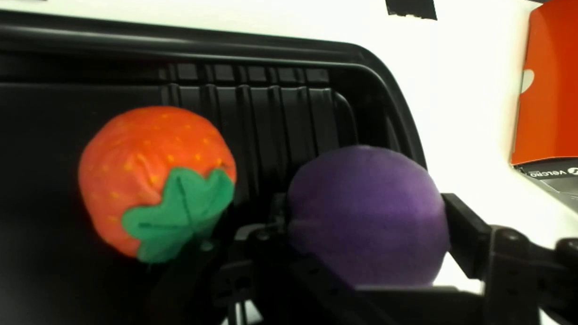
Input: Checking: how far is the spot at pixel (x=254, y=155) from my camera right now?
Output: Approximately 18 cm.
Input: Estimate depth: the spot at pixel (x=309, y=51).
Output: Looks like 17 cm.
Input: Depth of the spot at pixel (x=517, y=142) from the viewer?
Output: Roughly 28 cm.
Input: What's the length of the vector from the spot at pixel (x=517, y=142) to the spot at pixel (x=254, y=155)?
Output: About 23 cm.
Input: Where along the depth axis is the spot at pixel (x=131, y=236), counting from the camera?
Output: Approximately 11 cm.
